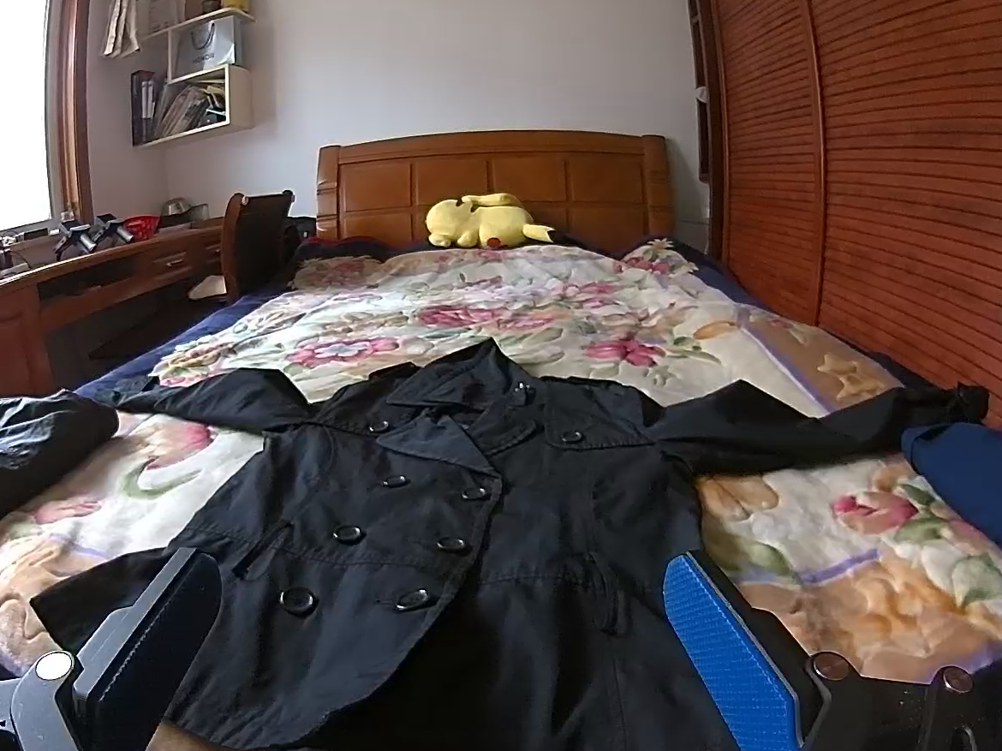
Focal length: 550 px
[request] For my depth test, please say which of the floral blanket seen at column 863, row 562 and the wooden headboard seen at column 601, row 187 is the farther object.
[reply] The wooden headboard
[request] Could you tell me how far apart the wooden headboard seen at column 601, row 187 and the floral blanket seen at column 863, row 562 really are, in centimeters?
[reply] 186.9 centimeters
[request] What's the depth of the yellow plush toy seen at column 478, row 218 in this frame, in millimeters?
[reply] 1837 millimeters
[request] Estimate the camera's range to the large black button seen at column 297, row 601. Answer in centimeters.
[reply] 35.0 centimeters
